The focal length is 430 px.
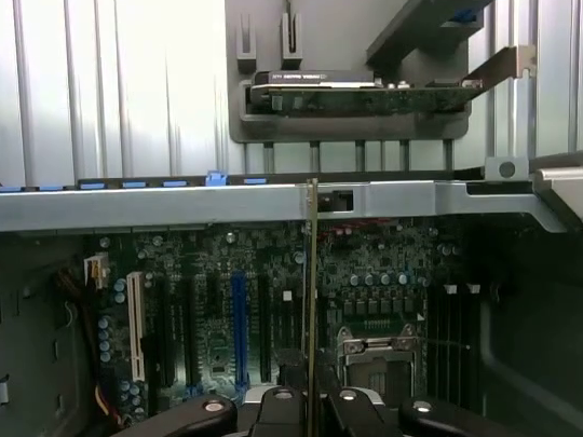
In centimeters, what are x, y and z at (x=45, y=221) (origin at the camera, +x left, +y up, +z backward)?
(11.3, -0.1, -19.1)

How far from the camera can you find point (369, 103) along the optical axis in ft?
1.04

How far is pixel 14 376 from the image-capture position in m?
0.23

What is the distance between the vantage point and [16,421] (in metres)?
0.23

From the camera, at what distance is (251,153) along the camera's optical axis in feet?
1.20

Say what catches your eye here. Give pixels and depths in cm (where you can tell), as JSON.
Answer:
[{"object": "square processor socket", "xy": [377, 350], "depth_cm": 36.2}, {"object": "ram", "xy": [311, 295]}, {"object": "blue socket", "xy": [239, 327], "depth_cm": 34.7}]

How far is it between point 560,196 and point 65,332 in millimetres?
328

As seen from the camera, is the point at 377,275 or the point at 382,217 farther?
the point at 377,275

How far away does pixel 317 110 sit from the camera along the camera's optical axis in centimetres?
33.1

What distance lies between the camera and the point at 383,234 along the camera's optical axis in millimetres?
364

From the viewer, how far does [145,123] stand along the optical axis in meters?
0.35

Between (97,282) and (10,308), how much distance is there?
0.283 ft

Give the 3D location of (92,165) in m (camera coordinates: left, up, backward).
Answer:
(0.166, 0.044, -0.351)

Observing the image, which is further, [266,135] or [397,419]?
[266,135]

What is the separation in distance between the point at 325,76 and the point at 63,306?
246 millimetres

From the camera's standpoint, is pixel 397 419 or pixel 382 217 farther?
pixel 382 217

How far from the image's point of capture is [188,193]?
0.20 metres

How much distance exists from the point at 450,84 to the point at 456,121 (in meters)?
0.09
